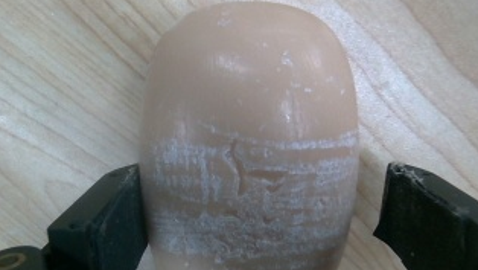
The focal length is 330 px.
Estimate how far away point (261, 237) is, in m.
0.076
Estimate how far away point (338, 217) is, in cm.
7.9
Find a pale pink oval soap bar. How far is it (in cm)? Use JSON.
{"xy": [248, 130], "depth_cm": 6.8}
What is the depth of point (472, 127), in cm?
10.5
